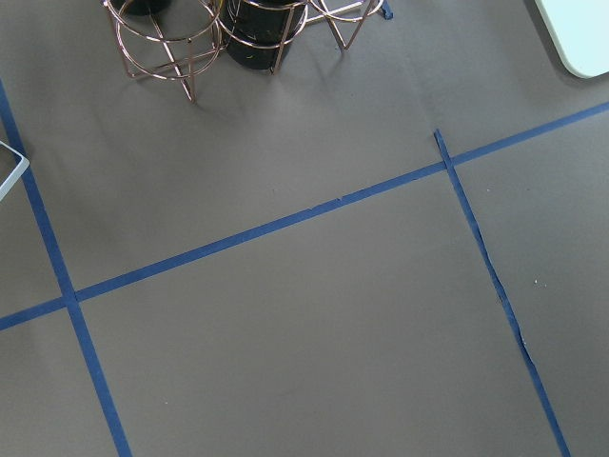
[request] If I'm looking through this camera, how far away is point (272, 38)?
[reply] 0.398 m
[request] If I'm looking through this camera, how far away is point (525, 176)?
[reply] 0.511 m
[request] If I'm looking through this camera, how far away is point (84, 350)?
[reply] 0.380 m
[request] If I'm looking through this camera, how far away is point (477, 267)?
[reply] 0.480 m
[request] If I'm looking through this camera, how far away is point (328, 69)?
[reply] 0.470 m
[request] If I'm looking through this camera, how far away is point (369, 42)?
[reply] 0.487 m
